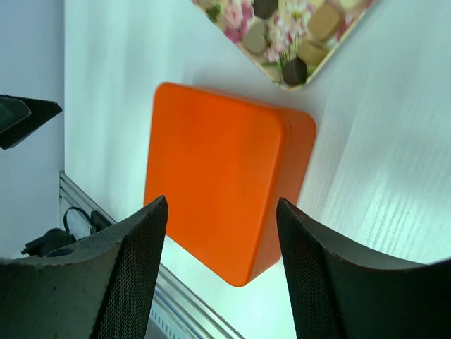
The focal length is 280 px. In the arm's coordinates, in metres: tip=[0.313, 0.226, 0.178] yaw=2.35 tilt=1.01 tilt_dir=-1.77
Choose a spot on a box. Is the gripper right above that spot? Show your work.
Box: at (225, 191)
Spot straight below the gripper: (329, 177)
Offset right in the image ~ -0.077 m
Offset up in the image ~ -0.015 m
Image right, in the arm's axes = (cos(yaw), sin(yaw)) = (cos(2.35), sin(2.35)) = (-0.703, 0.711)
Image up, in the arm's axes = (-sin(yaw), cos(yaw)) = (-0.711, -0.703)
Move = offset right * image right + offset up * image up = -0.077 * (-0.703, 0.711) + (-0.015) * (-0.711, -0.703) = (0.065, -0.044) m
Target = tip + move = (0.313, 0.226) + (0.065, -0.044) = (0.378, 0.182) m
Distance to move = sqrt(0.065**2 + (-0.044)**2) = 0.078 m
Lined up (within 0.02 m)? 0.078 >= 0.02, so no
